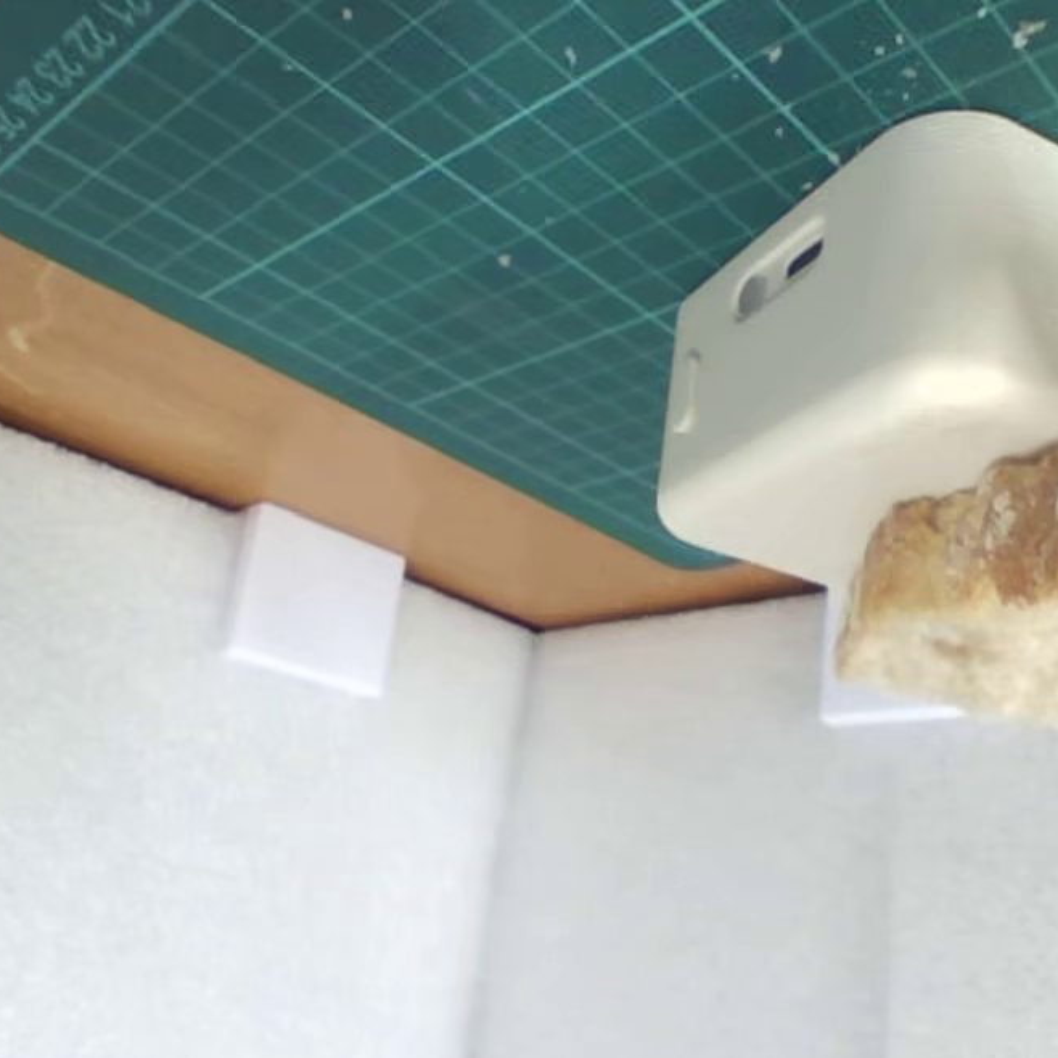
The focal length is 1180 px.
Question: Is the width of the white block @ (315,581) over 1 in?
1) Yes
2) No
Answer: 1)

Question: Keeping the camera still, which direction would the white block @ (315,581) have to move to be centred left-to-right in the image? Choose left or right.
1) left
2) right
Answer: 2)

